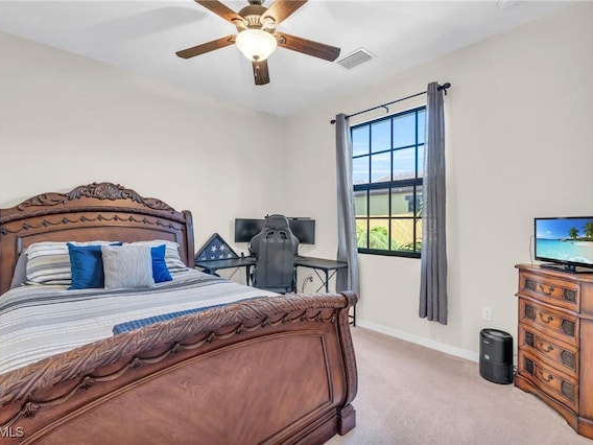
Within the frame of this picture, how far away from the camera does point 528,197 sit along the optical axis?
8.36 ft

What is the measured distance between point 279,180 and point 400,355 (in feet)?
9.43

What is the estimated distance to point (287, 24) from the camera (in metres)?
2.50

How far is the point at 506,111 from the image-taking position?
2664mm

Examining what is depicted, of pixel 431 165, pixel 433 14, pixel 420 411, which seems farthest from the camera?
pixel 431 165

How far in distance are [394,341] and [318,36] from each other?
302 cm

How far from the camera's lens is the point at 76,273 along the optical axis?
7.54 ft

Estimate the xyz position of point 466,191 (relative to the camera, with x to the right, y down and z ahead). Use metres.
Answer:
(1.55, -0.28, 2.89)

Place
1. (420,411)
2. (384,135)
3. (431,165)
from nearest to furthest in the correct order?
(420,411)
(431,165)
(384,135)

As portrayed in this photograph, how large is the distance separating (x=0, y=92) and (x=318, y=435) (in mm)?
3592

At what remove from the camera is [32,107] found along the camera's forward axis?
2.71 metres

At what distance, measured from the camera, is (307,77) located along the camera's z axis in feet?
11.4

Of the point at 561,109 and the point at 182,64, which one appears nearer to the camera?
the point at 561,109

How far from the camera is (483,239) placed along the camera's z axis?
2788 mm

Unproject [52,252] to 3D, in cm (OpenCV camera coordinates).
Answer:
(-199, 24, 246)

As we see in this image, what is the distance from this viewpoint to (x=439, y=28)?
8.59 feet

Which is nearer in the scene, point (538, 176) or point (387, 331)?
point (538, 176)

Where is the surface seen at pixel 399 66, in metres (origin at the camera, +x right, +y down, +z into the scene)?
(1.05, -1.61, 3.23)

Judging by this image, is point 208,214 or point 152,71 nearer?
point 152,71

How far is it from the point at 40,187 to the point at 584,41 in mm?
4550

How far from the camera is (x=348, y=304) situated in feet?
5.80

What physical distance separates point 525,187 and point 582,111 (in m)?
0.62

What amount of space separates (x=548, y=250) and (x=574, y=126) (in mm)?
940
